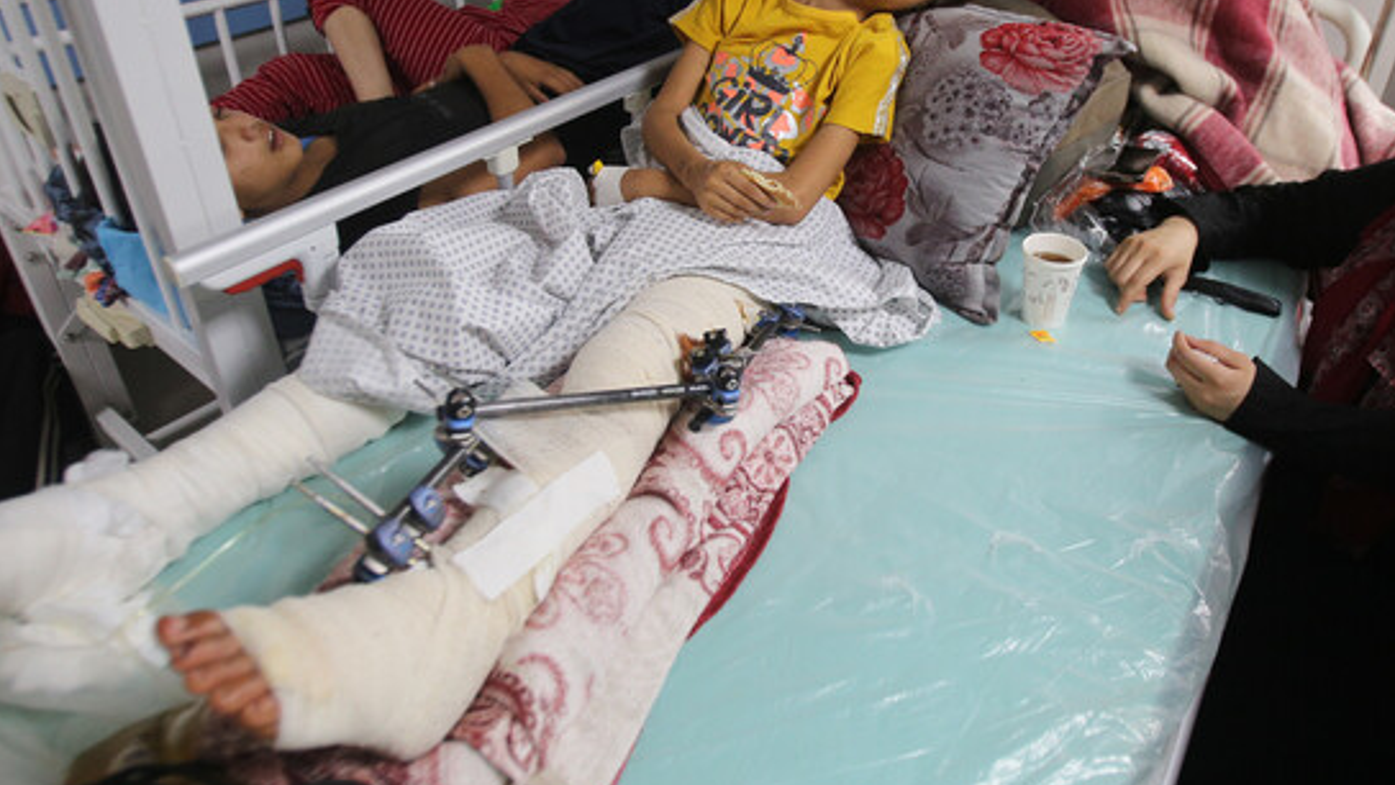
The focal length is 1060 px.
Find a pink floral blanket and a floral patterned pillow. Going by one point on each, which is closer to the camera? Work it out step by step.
Pink floral blanket: at (596, 647), depth ~ 83.6 cm
Floral patterned pillow: at (970, 144), depth ~ 138.4 cm
Comparison: 83.6 < 138.4
Closer: pink floral blanket
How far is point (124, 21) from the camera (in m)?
0.87
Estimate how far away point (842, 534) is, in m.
0.99
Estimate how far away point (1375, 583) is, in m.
1.12
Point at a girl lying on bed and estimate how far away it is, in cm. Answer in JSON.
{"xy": [496, 337], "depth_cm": 110.8}
